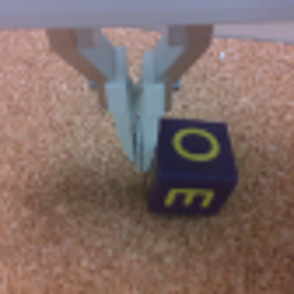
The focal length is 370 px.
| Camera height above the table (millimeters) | 168 |
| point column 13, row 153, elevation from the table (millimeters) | 0 |
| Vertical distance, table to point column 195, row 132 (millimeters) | 36 |
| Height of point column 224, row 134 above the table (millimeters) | 35 |
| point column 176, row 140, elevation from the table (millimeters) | 37 |
